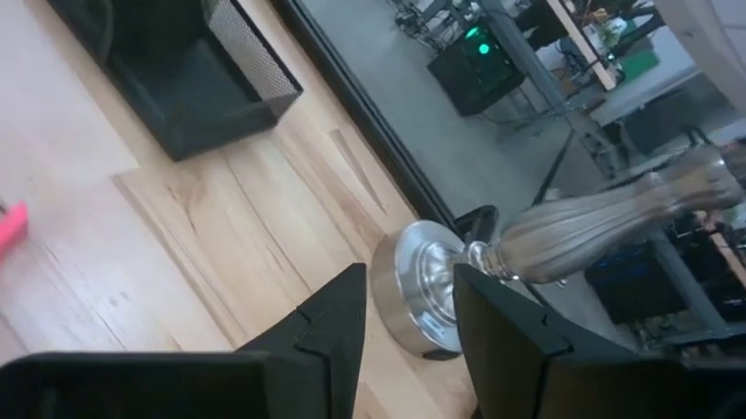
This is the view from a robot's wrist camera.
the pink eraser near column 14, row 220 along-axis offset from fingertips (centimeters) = 6.8
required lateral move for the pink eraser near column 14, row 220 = left
